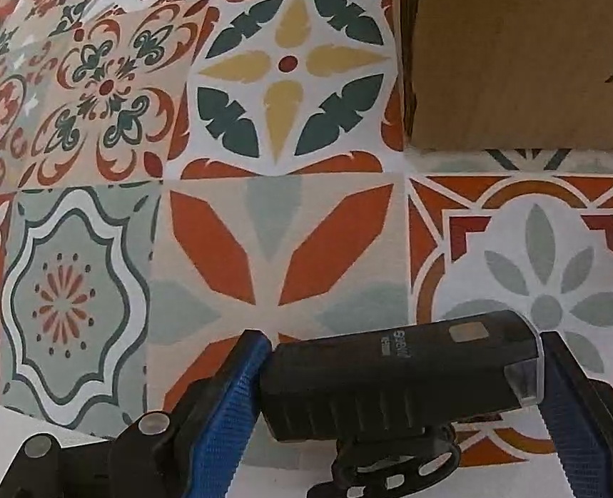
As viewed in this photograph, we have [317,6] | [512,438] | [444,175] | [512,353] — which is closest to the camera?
[512,353]

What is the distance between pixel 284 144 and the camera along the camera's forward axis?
0.16 m

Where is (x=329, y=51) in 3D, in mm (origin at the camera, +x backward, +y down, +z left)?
(-167, -80, -7)

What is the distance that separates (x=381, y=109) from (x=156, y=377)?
128mm

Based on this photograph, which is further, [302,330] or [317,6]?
[317,6]

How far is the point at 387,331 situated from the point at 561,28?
0.09 metres

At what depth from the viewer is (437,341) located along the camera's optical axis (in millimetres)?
107

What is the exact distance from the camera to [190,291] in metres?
0.15

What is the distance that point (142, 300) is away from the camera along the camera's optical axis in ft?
0.51

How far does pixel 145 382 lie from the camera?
0.15 m

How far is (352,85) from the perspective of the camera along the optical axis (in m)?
0.16

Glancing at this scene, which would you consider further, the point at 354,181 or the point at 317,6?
the point at 317,6

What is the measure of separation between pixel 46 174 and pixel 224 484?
0.17m

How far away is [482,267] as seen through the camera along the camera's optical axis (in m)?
0.13

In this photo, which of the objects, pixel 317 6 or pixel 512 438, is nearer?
pixel 512 438

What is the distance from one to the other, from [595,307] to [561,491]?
0.07 m

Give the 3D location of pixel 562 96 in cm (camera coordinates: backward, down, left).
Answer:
(-10.3, -4.3, -7.1)

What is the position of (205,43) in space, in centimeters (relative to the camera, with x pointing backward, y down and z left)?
(-18.2, -9.1, 5.0)

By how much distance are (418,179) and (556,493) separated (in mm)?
119

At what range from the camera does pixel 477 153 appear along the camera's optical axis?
14.5 centimetres

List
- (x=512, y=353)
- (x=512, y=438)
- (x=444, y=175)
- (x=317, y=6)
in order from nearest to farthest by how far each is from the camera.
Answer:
1. (x=512, y=353)
2. (x=512, y=438)
3. (x=444, y=175)
4. (x=317, y=6)

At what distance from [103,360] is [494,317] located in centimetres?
14.0

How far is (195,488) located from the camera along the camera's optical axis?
0.07 meters
